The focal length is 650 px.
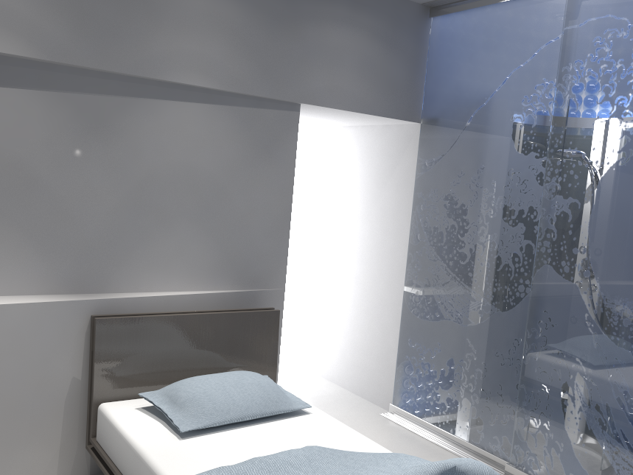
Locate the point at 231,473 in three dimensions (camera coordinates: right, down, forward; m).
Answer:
(-0.30, 0.84, 2.30)

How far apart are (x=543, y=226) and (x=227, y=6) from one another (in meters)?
2.05

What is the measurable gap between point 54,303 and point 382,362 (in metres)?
2.42

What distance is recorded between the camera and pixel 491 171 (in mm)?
3860

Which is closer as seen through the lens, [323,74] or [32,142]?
[32,142]

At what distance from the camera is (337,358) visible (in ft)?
16.7

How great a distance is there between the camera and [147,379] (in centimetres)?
324

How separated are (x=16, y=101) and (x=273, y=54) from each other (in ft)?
4.53

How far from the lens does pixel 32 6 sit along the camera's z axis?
9.49ft

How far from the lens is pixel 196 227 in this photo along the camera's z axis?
3551 mm

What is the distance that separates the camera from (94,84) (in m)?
3.16

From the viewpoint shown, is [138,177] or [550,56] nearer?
[138,177]

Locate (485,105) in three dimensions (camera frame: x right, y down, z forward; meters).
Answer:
(1.00, -0.78, 3.91)

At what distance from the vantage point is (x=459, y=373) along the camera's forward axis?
4021mm

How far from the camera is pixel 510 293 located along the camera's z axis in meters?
3.72

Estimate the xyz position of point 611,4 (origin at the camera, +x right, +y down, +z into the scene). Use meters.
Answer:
(1.44, -1.14, 3.25)

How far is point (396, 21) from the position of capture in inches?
163

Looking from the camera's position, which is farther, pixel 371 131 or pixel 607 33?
pixel 371 131

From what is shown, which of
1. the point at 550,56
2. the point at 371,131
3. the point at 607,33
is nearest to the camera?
the point at 607,33

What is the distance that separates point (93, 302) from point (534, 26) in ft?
9.05

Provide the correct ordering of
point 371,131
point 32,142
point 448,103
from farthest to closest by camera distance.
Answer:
point 371,131 → point 448,103 → point 32,142

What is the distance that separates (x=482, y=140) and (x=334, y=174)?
4.97 feet

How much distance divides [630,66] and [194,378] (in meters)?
2.55
